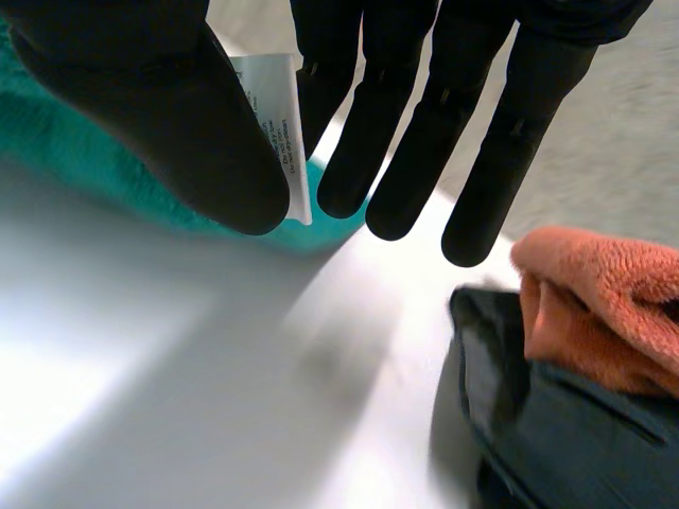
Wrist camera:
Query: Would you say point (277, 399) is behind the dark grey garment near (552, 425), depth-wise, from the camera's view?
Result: Yes.
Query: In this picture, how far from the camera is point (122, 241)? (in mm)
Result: The camera is 212 mm from point (122, 241).
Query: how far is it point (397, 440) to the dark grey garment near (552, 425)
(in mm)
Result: 82 mm
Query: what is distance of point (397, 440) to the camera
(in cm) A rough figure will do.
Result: Its depth is about 22 cm.
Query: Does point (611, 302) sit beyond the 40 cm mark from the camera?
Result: No.
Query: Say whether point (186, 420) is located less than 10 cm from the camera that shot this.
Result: No.
